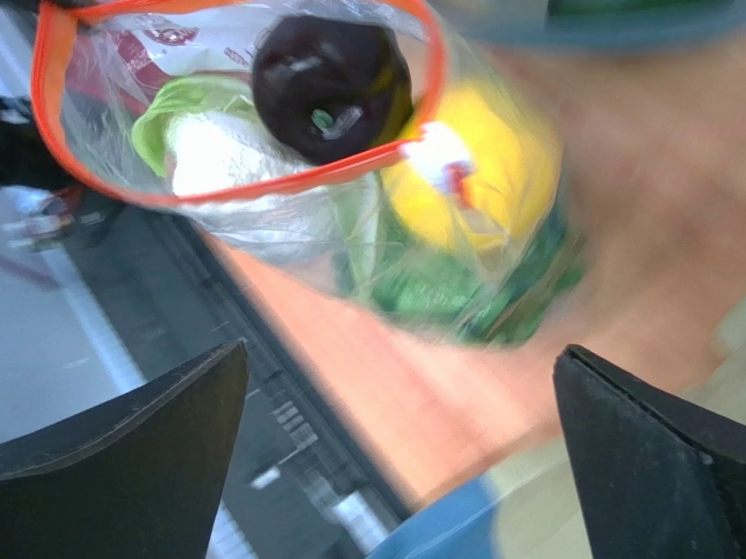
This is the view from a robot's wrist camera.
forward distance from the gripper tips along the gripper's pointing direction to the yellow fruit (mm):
96
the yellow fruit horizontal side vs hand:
right
